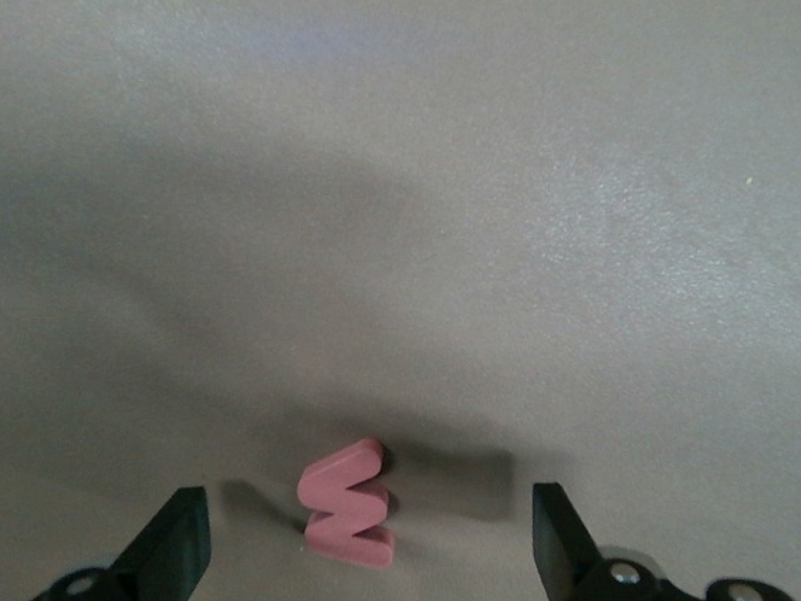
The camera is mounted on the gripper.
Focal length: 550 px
Question: How far off is the pink letter at column 345, row 500 from whoever took this picture? (in inches)
Answer: 5.9 inches.

